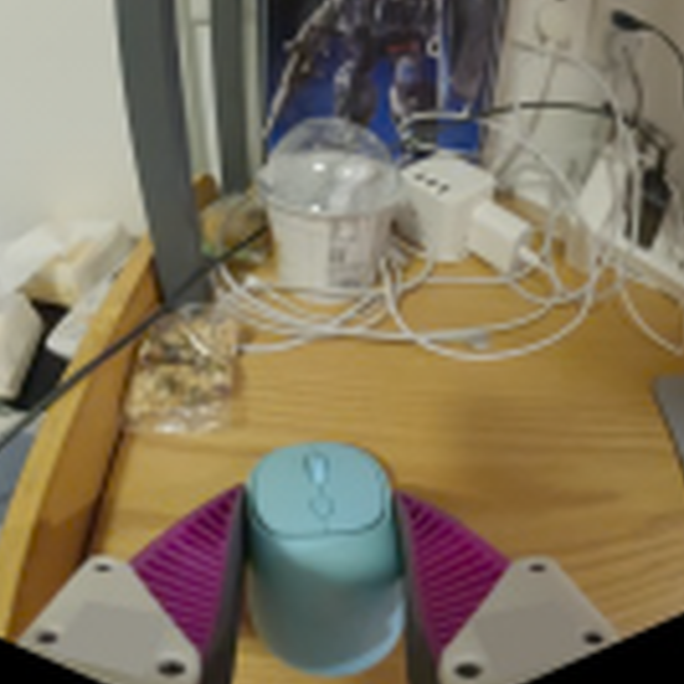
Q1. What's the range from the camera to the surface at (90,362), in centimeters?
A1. 20.0

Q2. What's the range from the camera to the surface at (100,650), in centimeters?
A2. 6.3

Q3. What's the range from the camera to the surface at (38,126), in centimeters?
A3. 38.6

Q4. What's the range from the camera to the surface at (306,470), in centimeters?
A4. 14.8

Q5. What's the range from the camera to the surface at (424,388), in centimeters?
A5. 26.0

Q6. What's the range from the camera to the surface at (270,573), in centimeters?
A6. 12.9

